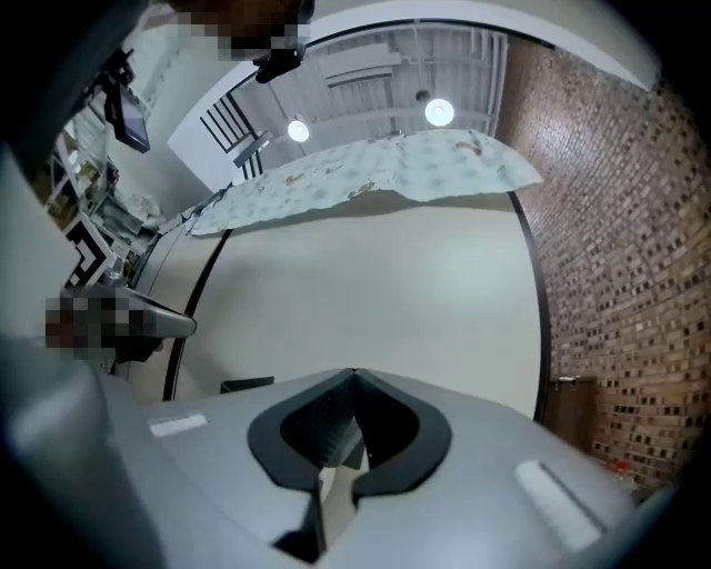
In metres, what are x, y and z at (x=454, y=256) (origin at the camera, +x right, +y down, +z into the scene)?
(0.152, -0.043, 0.235)

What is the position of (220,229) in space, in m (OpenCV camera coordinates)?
(-0.541, -0.218, 0.543)

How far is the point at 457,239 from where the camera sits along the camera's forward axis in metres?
0.245

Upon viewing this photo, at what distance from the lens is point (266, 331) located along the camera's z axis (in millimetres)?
296

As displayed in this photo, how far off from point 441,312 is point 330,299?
0.565ft

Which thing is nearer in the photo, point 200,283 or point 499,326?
point 499,326

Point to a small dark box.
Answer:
(247,386)

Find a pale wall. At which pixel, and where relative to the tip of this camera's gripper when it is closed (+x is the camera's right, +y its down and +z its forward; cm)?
(367, 290), offset (2.4, -4.3, 15.5)

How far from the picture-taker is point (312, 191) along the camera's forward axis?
418 millimetres

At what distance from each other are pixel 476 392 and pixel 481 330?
0.078 meters

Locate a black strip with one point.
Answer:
(209, 266)

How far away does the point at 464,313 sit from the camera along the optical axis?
0.649 feet

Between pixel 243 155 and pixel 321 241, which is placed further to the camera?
pixel 243 155

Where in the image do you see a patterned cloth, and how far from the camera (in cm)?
[378, 168], 33.9 cm

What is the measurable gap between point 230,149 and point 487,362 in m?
3.656

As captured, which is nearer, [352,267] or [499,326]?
[499,326]

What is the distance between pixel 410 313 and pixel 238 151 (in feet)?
12.387

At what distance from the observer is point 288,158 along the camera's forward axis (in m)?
2.999

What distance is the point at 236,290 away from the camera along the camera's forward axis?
385 mm

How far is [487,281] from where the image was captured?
0.202 metres

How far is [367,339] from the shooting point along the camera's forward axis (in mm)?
230
